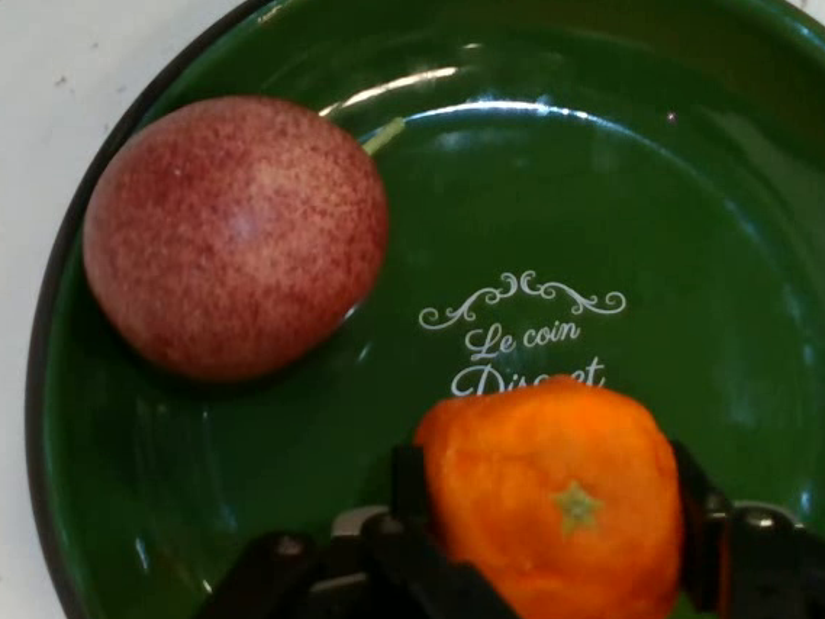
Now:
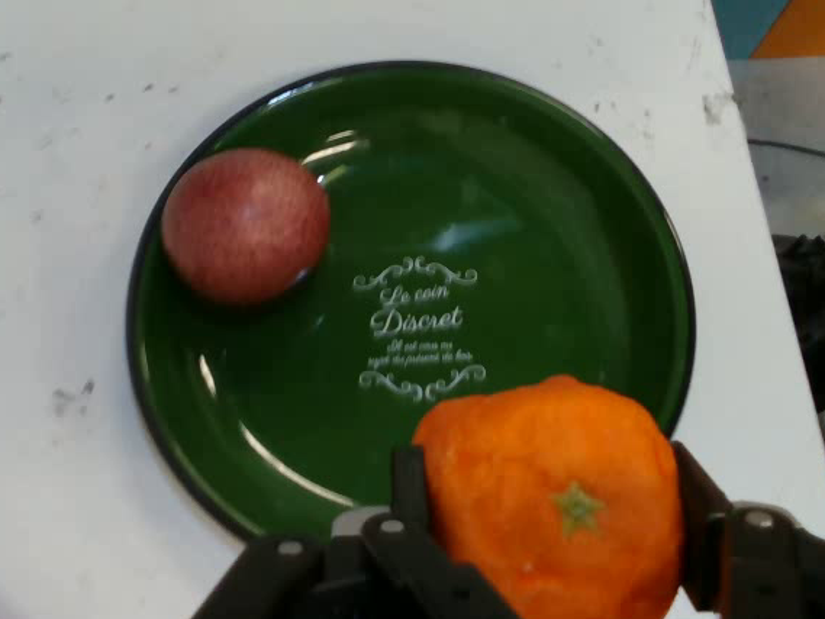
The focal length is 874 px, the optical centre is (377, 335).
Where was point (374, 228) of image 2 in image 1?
[451, 223]
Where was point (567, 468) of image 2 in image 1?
moved
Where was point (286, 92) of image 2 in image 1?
out of view
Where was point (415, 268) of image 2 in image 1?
[521, 293]
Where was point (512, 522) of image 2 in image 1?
moved
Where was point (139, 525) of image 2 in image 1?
out of view
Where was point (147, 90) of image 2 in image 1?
out of view
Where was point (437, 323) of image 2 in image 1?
hidden
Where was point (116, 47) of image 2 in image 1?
out of view
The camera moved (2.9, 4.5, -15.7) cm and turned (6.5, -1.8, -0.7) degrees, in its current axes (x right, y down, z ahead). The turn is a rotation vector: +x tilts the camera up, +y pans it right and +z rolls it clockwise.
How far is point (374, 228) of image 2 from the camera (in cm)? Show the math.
In image 1: (451, 223)
Lens distortion: small
Without the rotation = (451, 223) rotated by (-6.5, 1.8, 0.7) degrees = (479, 324)
Shift in x = 479 - 374 = 105 px
Pixels from centre = 479 - 377 = 102 px
Depth = (focal length × move right - pixels from centre × move ahead) / shift = (874 × 2.9 - 102 × (-15.7)) / 105 = (2534.6 - (-1601.4)) / 105 = 4136 / 105 = 39.4 cm
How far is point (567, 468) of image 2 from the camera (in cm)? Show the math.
In image 1: it moved, so can't triangulate
Depth by eye ≈ 16.0 cm
